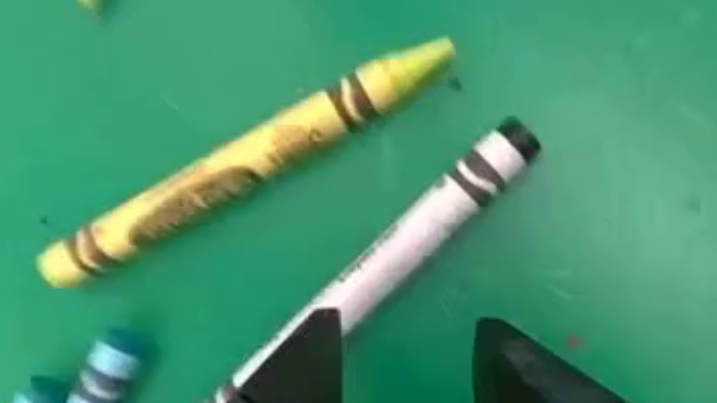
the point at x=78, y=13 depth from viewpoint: 14.9 cm
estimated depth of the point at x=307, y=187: 13.1 cm
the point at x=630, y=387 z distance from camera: 11.4 cm
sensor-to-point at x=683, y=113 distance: 11.9 cm
